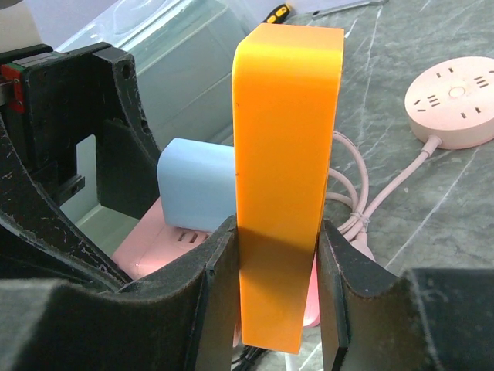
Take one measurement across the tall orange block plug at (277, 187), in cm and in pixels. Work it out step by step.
Actual span ≈ 3.1 cm
Edge pixels: (235, 184), (326, 192)
Span in the image = √((326 − 235)² + (192 − 184)²) = 91 px
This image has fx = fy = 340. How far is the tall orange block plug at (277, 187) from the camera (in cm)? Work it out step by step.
Distance = focal length × actual span / span in the image = 340 × 3.1 / 91 = 11.6 cm
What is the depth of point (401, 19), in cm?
48.2
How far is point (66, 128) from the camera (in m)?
0.170
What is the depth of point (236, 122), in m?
0.101
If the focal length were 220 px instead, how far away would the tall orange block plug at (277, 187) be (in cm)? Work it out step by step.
Distance = focal length × actual span / span in the image = 220 × 3.1 / 91 = 7.5 cm
